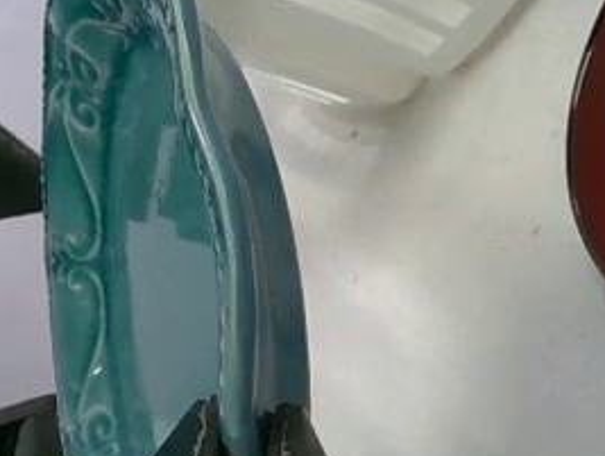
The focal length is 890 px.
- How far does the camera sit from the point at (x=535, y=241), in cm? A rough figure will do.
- ~39 cm
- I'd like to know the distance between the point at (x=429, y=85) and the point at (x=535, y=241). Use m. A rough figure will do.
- ~0.15 m
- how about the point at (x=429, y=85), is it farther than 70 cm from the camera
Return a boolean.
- false
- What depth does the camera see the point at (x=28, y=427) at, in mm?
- ~522 mm
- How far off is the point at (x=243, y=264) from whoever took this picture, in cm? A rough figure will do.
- ~14 cm
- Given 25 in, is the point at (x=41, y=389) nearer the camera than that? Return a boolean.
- false
